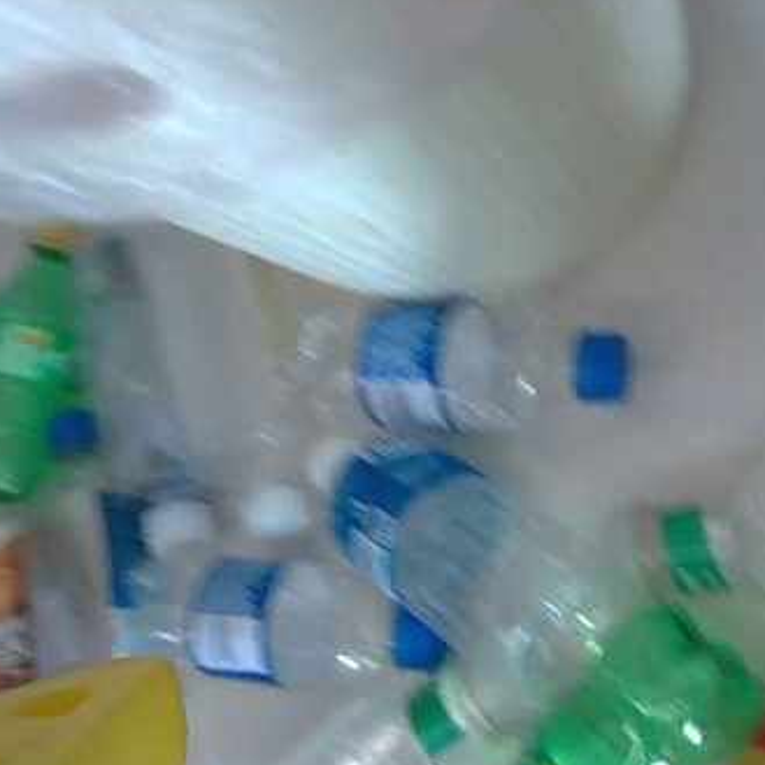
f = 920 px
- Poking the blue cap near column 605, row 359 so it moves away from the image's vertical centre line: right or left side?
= left
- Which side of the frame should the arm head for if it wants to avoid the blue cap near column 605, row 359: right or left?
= left
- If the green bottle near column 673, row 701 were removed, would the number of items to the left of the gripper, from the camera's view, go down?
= no
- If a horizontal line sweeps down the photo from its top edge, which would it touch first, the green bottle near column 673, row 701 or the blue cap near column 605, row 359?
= the blue cap
